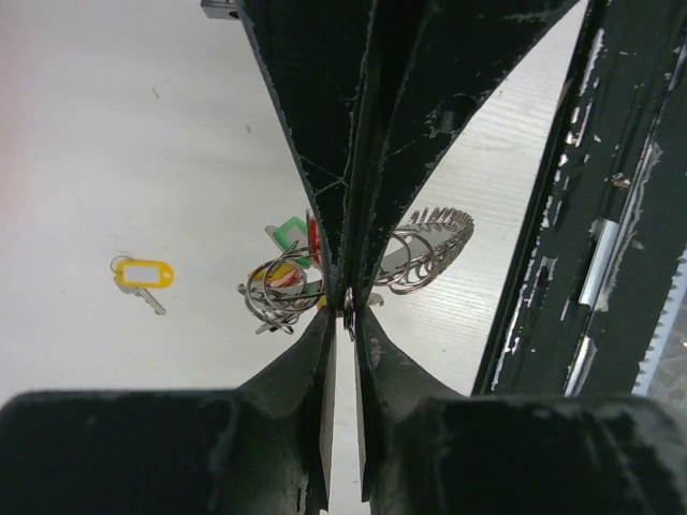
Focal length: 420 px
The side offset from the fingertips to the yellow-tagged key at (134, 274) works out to 17.8 cm to the left.
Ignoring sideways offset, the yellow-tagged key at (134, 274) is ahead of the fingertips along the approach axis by 13.4 cm.
